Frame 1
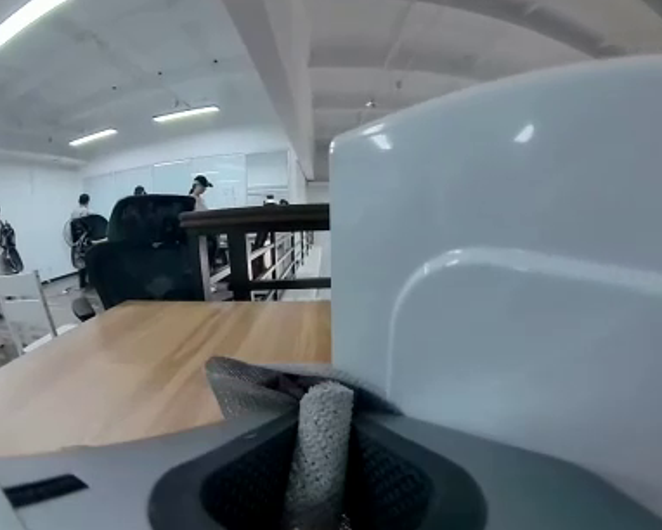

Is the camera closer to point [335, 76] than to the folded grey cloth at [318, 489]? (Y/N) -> N
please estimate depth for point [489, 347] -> The depth of point [489, 347] is 0.06 m.
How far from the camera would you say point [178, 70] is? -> The picture puts point [178, 70] at a depth of 3.47 m.
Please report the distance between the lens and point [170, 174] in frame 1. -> Looking through the camera, point [170, 174] in frame 1 is about 4.98 m away.
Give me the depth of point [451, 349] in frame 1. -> Point [451, 349] in frame 1 is at a depth of 0.07 m.
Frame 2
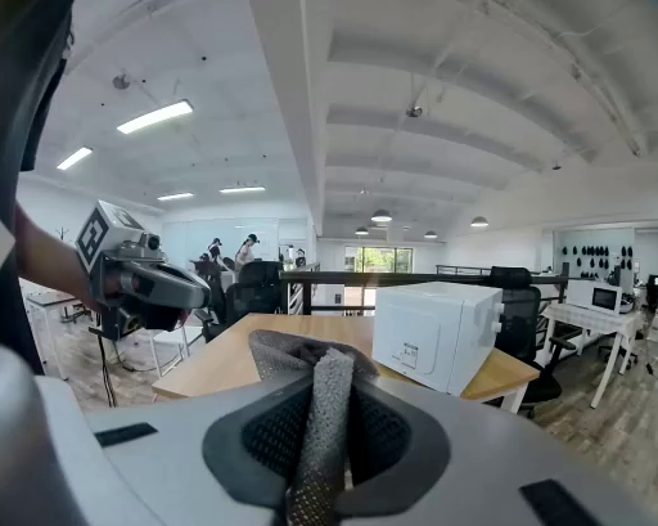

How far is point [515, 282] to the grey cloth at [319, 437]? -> The Euclidean distance from point [515, 282] to the grey cloth at [319, 437] measures 1.79 m.
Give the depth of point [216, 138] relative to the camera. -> Along the camera's viewing axis, point [216, 138] is 3.56 m out.
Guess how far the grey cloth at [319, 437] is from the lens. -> The grey cloth at [319, 437] has a depth from the camera of 0.08 m.
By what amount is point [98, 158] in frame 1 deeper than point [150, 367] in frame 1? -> The depth of point [98, 158] in frame 1 minus the depth of point [150, 367] in frame 1 comes out to 4.27 m.
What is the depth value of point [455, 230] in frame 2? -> From where the picture was taken, point [455, 230] in frame 2 is about 6.31 m away.
